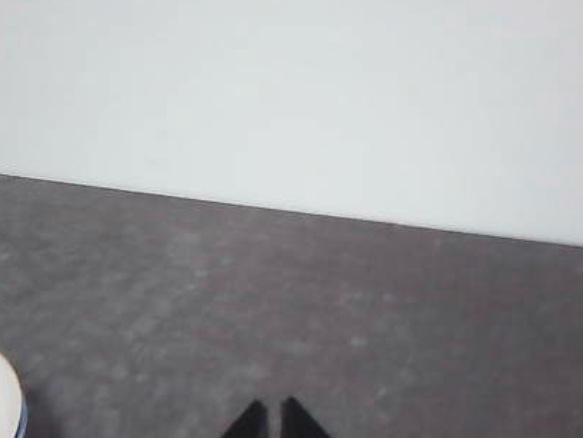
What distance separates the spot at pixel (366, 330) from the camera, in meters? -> 0.503
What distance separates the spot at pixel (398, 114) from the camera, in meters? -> 0.700
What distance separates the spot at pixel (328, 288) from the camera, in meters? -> 0.572
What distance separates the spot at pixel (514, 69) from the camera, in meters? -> 0.664
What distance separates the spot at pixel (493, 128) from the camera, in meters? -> 0.688
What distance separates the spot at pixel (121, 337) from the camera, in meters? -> 0.468
